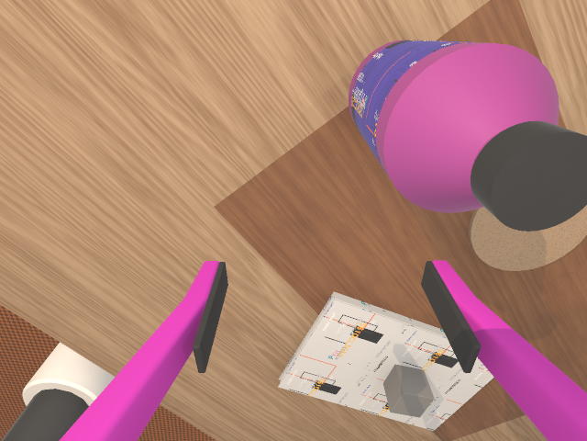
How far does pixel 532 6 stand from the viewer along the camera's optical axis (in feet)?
0.686

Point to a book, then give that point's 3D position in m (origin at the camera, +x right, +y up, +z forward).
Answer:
(367, 356), at (0.078, -0.144, 0.351)

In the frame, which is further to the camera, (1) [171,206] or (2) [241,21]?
(1) [171,206]

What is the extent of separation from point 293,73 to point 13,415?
245.1 cm

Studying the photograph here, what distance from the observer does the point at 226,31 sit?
218mm

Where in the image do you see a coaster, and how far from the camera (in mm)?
[521,244], 289 mm

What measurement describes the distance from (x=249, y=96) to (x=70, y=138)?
0.142 metres

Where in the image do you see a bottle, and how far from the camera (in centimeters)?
(464, 134), 11.0 centimeters

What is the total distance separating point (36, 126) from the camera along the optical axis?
250 millimetres

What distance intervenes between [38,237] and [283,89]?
9.97 inches

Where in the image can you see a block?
(407, 390)

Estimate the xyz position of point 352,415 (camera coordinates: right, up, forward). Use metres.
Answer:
(0.075, -0.246, 0.421)

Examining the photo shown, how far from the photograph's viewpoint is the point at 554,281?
31.3 cm

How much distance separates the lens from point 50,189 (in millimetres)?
275

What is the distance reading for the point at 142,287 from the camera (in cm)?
32.4

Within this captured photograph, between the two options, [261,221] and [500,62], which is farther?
[261,221]

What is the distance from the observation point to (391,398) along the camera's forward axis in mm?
347

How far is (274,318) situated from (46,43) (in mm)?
288

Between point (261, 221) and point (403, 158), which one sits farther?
point (261, 221)

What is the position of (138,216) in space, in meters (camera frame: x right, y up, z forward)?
(-0.133, 0.004, 0.286)

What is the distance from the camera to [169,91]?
0.775ft
